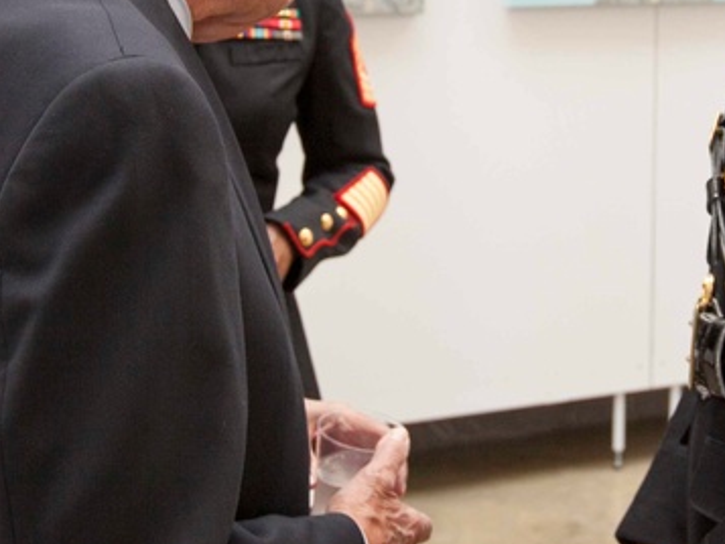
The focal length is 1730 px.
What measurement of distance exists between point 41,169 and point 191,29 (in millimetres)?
350

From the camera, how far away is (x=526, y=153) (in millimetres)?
4970

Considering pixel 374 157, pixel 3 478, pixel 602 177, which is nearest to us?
pixel 3 478

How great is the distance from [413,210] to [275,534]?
11.4ft

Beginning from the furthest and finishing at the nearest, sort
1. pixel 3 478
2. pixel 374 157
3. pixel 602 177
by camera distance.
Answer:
pixel 602 177 > pixel 374 157 > pixel 3 478

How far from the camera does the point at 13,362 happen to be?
125 cm

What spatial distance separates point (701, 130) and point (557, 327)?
756 mm

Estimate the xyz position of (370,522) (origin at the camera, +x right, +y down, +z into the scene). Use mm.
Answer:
(8, 220, 1545)

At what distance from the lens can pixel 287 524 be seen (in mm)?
1446

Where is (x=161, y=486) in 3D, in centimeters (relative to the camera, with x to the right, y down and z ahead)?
(-14, 15, 129)

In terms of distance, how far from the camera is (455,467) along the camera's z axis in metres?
5.35

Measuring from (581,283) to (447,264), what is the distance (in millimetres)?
446

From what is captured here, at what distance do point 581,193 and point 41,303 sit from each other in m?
3.92

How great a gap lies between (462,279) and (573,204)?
0.41 m

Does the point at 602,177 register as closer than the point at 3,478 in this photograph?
No

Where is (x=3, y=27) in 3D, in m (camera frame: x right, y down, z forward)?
(-0.27, -0.18, 1.33)

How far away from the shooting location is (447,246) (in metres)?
4.92

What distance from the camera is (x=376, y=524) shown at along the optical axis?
1.55 metres

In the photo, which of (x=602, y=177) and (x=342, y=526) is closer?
(x=342, y=526)

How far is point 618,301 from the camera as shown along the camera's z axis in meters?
5.16

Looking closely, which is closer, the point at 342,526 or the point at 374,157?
the point at 342,526

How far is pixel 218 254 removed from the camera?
1.30 m

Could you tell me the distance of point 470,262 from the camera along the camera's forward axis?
4958mm
